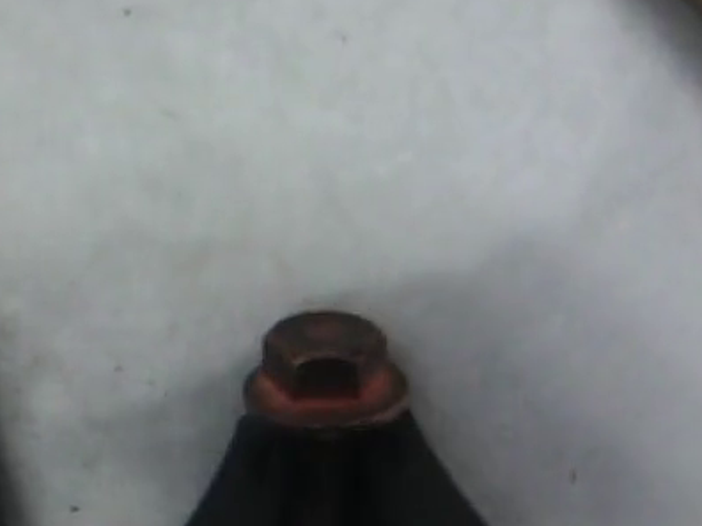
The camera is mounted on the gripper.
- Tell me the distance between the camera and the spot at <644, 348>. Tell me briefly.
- 113 mm, roughly.
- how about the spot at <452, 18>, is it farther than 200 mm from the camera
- no
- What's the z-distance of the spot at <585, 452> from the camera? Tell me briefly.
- Approximately 116 mm.
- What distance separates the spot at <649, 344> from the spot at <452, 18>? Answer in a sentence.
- They're about 48 mm apart.
